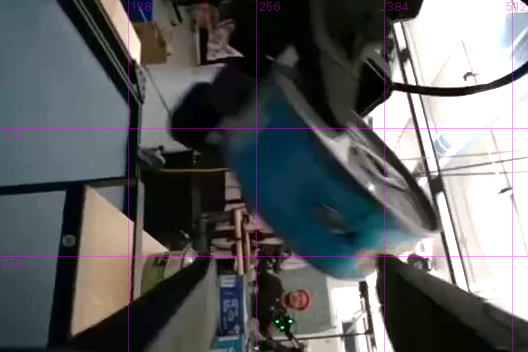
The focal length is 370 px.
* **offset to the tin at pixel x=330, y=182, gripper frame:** Right 1.4 cm, up 1.8 cm, forward 2.4 cm.
